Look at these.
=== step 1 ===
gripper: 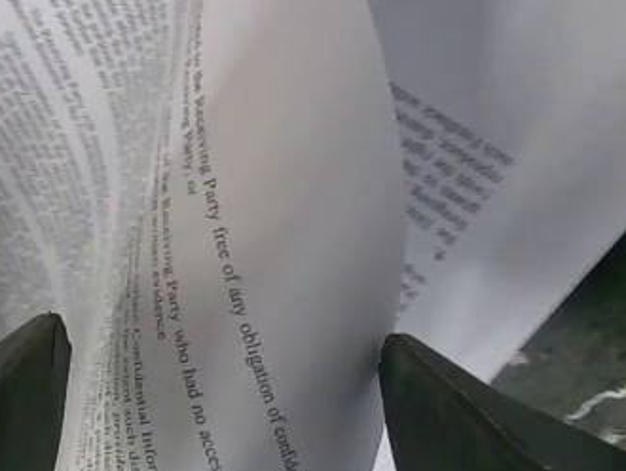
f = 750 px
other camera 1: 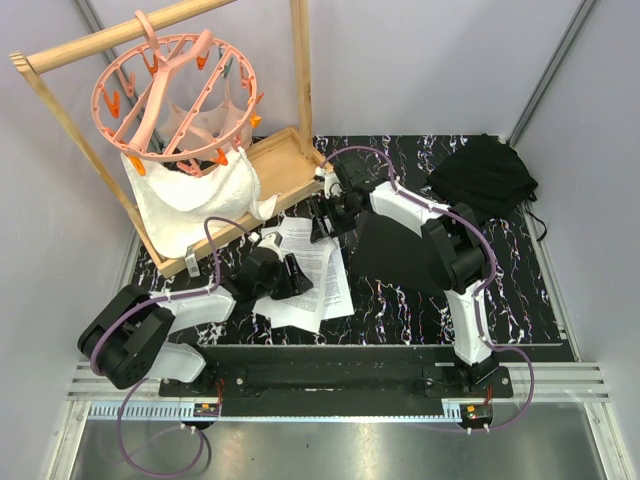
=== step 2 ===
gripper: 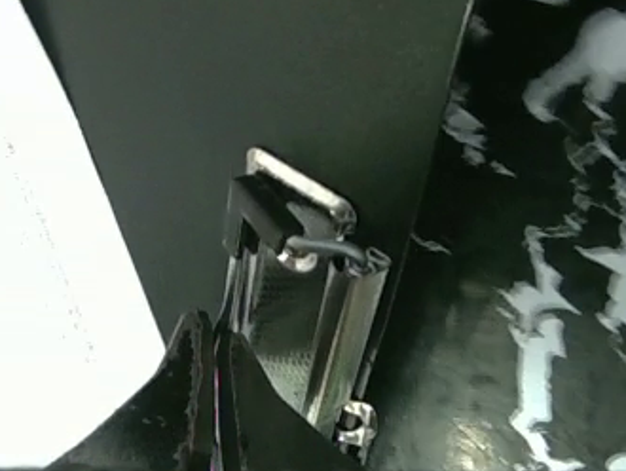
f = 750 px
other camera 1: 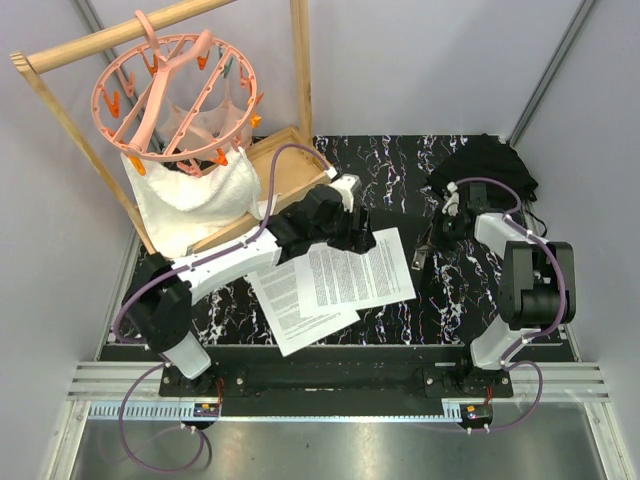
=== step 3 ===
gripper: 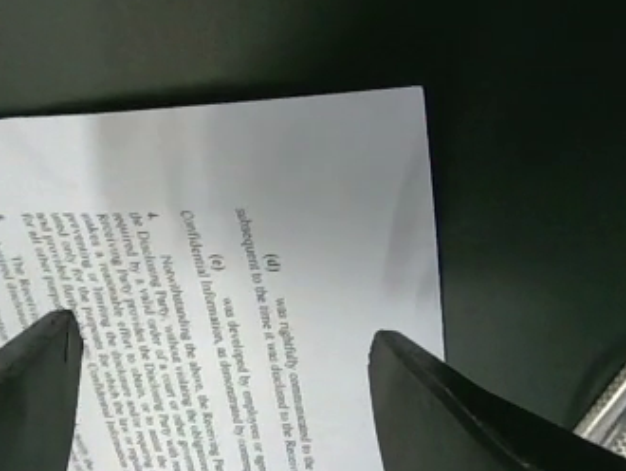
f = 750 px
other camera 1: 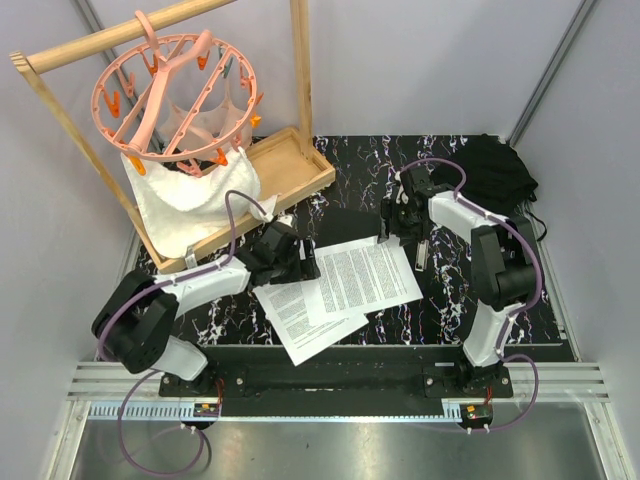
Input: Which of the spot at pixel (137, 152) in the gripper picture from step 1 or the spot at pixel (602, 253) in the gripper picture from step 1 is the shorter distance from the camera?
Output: the spot at pixel (602, 253) in the gripper picture from step 1
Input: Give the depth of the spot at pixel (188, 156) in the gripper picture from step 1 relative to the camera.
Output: approximately 16.5 centimeters
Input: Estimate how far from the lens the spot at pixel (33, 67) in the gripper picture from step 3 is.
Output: approximately 15.3 centimeters
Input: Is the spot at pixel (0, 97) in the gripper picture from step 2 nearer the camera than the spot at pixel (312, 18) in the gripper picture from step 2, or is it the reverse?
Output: the spot at pixel (312, 18) in the gripper picture from step 2
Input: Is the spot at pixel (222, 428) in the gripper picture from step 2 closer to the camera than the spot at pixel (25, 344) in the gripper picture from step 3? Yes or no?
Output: yes
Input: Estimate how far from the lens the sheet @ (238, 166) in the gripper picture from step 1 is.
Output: approximately 16.0 centimeters
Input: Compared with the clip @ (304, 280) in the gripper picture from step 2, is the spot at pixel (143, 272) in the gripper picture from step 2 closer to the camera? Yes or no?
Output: no
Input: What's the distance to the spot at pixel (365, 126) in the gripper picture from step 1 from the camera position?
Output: approximately 15.6 centimeters
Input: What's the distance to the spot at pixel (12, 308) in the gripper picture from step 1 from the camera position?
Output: approximately 24.2 centimeters
